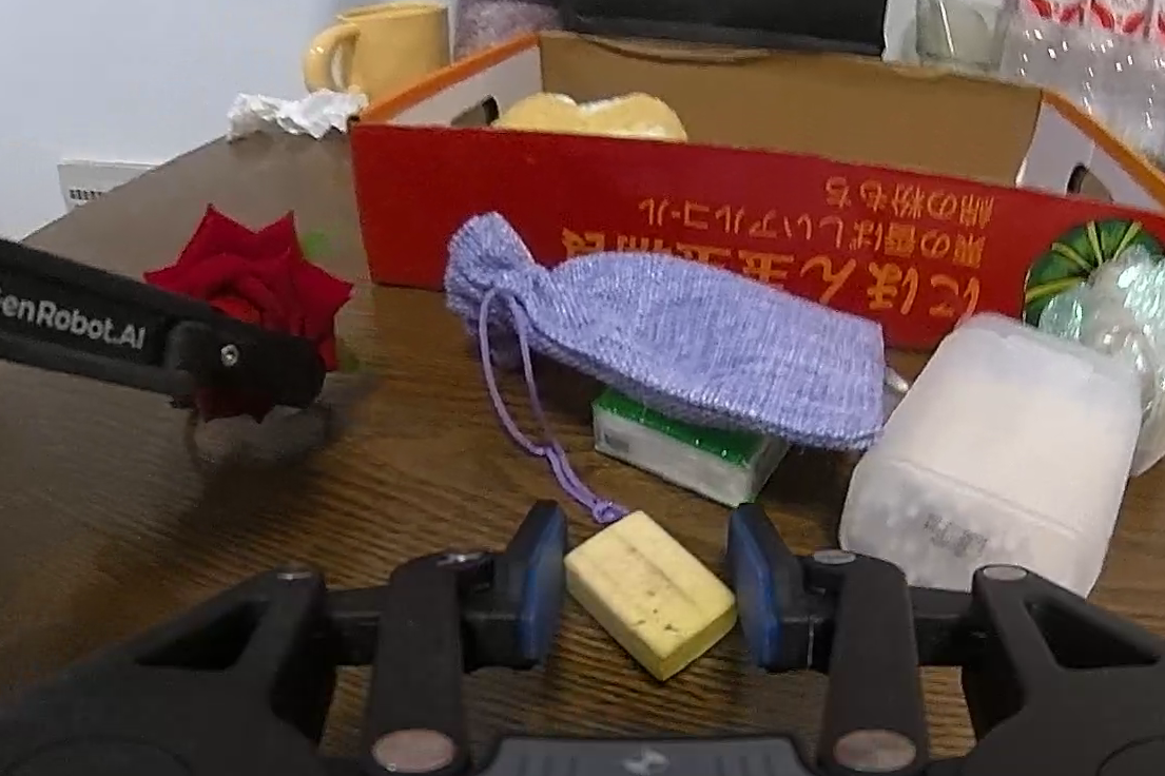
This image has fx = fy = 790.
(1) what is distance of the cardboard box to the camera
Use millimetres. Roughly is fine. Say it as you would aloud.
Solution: Two hundred fifty-three millimetres
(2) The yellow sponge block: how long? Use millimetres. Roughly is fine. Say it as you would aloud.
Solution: Thirty-one millimetres
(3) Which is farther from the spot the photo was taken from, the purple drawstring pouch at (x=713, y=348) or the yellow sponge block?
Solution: The purple drawstring pouch
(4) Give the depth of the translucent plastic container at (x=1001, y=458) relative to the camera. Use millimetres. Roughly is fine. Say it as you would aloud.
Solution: One hundred sixty-nine millimetres
